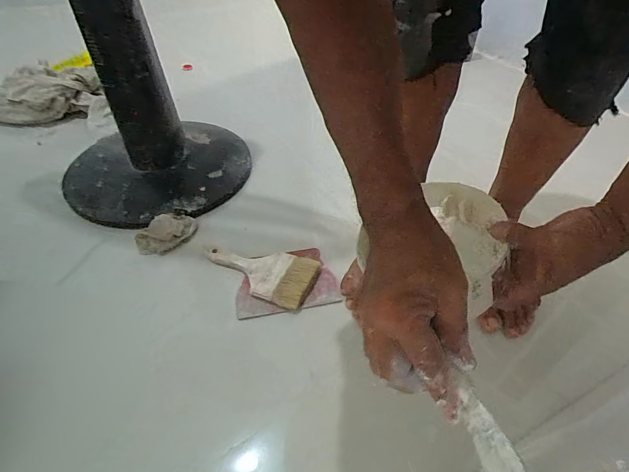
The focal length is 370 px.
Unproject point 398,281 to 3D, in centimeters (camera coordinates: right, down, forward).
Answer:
(6.2, 3.3, 26.6)

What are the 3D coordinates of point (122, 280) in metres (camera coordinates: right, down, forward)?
(-0.372, 0.087, 0.772)

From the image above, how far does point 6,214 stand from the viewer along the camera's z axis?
80.6 centimetres

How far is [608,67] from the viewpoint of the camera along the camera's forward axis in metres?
0.42

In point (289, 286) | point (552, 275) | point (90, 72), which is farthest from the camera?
point (90, 72)

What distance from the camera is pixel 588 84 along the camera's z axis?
1.447 feet

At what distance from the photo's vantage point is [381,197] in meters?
0.29

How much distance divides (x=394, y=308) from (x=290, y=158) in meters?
0.81

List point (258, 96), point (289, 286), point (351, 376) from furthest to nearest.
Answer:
point (258, 96) > point (289, 286) > point (351, 376)

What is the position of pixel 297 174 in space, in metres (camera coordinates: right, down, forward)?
(-0.041, -0.167, 1.012)

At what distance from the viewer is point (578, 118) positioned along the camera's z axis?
477 millimetres

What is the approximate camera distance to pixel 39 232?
95.6 cm

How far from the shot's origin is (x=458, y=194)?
48.1 centimetres

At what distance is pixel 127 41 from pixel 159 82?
99 mm

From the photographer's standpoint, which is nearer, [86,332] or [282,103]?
[86,332]

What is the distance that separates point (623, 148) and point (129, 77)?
946 millimetres

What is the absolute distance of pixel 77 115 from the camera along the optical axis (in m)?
1.18

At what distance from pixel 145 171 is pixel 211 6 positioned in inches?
41.24

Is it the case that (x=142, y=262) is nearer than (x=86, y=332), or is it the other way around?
(x=86, y=332)

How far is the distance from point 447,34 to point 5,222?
0.89 meters

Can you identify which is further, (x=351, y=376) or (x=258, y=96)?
(x=258, y=96)

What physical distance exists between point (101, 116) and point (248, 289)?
2.479ft

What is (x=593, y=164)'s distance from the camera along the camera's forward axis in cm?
67.9
